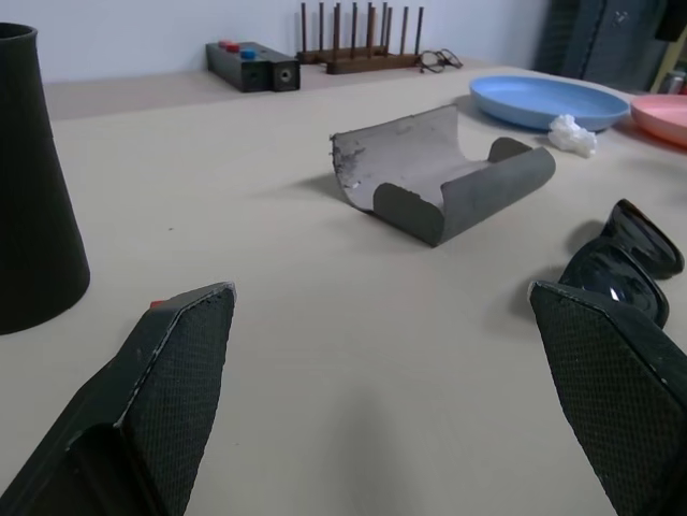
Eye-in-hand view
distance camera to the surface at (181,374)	7 cm
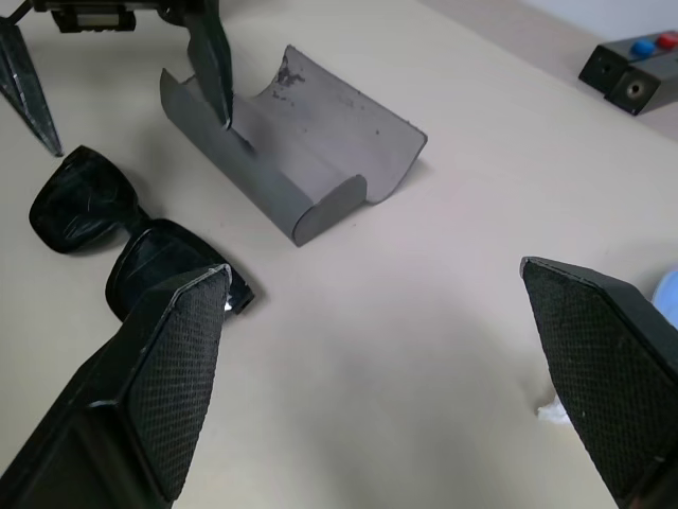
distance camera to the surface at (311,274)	24 cm
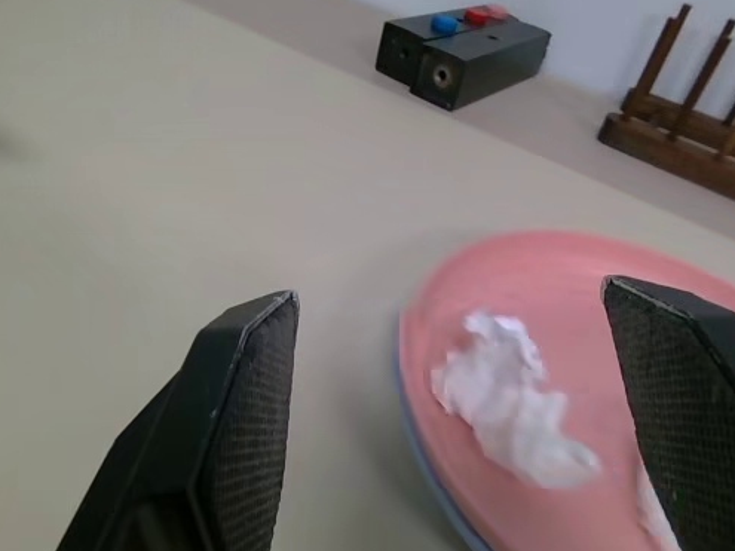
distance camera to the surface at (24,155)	29 cm
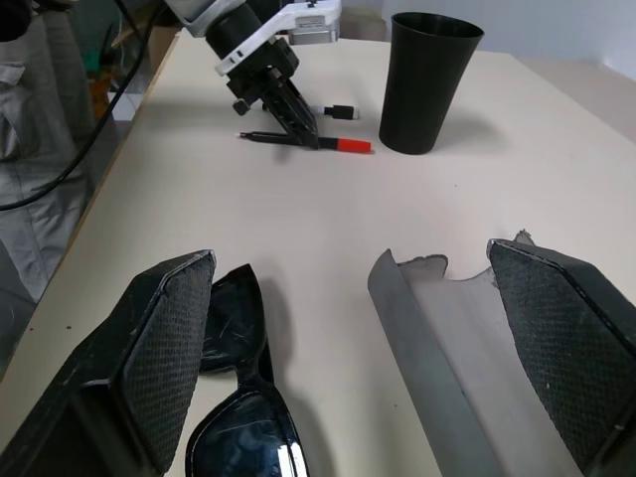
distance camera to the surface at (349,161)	38 cm
